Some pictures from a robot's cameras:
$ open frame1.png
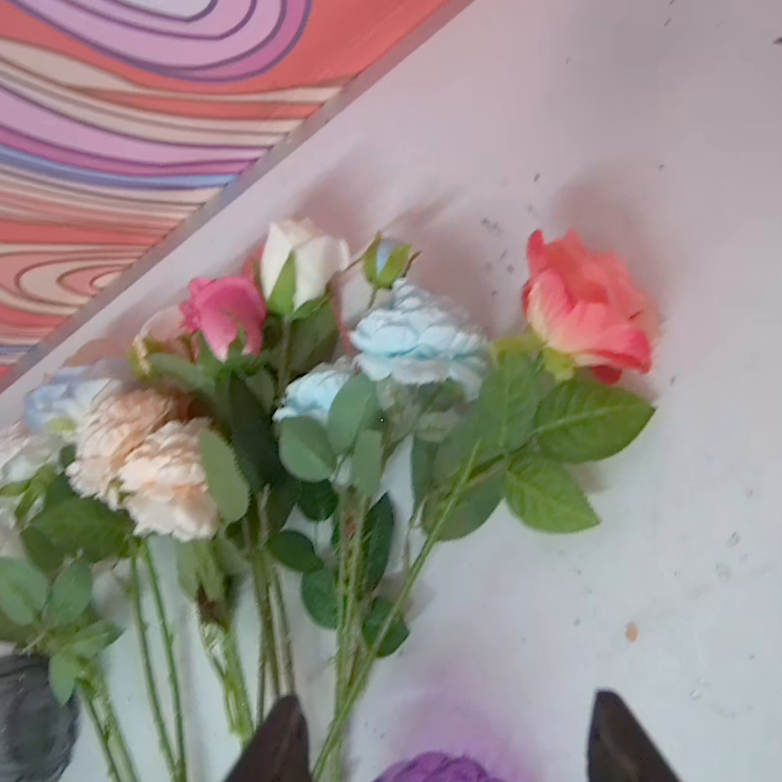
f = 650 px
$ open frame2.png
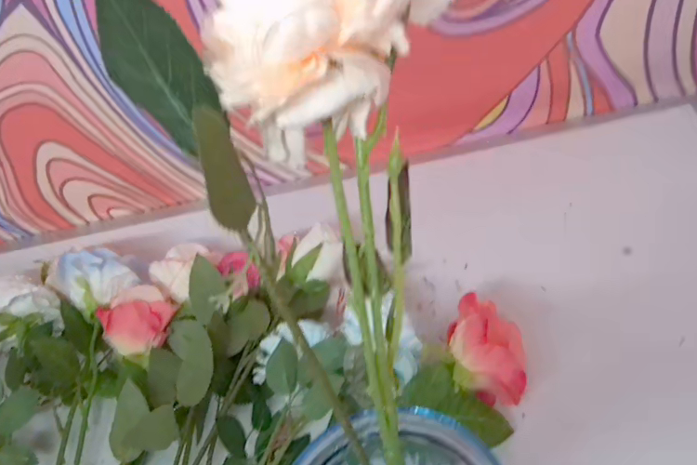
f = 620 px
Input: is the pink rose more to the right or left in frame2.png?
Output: Right
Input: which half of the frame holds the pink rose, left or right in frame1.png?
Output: Right
